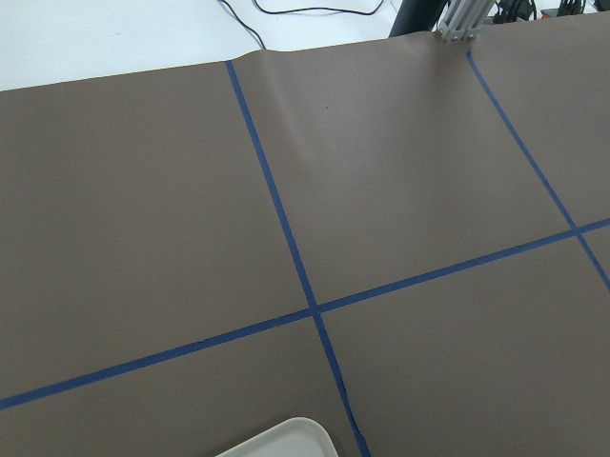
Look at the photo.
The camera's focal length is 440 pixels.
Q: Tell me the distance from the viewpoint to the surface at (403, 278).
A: The surface at (403, 278) sits about 562 mm away.
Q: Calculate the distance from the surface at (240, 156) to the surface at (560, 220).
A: I get 464 mm.
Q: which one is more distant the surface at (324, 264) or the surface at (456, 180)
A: The surface at (456, 180) is deeper.
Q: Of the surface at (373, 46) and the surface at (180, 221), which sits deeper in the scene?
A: I'd go with the surface at (373, 46).
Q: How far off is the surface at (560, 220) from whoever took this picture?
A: 636 mm from the camera.
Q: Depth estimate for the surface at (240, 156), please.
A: Close to 602 mm.
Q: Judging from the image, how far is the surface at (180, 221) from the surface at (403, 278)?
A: ~289 mm
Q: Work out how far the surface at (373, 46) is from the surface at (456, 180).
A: About 267 mm apart.
